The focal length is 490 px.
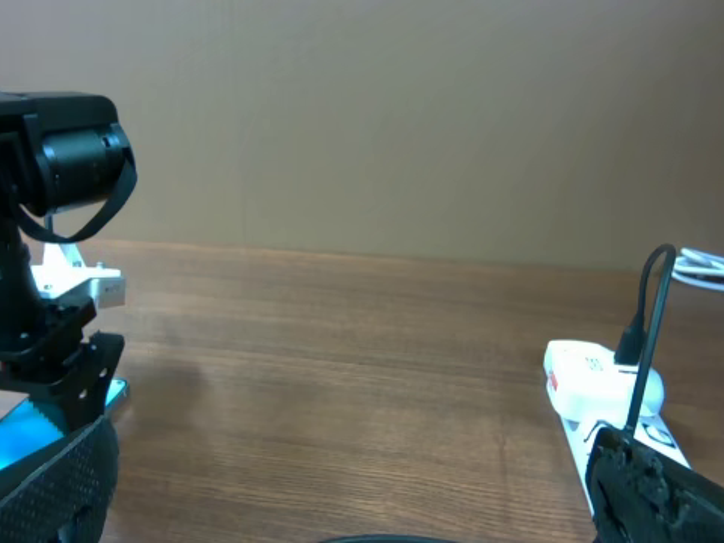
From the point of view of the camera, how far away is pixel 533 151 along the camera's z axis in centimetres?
56.3

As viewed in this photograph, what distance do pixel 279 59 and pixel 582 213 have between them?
0.398 meters

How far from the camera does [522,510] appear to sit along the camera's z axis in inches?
11.76

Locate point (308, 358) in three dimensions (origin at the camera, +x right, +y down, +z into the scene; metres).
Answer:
(-0.048, 0.077, 0.434)

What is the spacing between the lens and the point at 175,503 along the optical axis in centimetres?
29.7

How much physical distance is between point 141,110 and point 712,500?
2.153ft

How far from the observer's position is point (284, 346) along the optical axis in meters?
0.450

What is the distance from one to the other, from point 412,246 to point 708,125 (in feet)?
1.149

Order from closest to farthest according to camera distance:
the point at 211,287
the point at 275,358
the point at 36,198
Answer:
the point at 36,198
the point at 275,358
the point at 211,287

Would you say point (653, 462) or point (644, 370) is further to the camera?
point (644, 370)

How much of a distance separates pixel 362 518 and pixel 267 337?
211mm

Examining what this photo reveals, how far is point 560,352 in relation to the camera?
372mm

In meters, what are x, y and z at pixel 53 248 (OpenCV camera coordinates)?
(-0.226, -0.017, 0.352)

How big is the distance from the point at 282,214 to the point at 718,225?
0.526 m

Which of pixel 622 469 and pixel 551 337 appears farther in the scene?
pixel 551 337

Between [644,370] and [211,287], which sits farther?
[211,287]

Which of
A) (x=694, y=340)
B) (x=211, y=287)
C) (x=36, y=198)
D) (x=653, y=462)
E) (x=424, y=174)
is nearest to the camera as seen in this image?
(x=653, y=462)

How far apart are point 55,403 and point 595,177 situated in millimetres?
565

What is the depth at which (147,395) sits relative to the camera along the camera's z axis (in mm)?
382

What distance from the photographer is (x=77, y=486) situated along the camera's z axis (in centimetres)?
8.0

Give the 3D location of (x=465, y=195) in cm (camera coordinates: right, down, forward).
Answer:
(12.5, -9.2, 59.5)

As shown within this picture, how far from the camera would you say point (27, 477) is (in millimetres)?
69

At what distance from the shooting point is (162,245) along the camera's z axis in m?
0.656
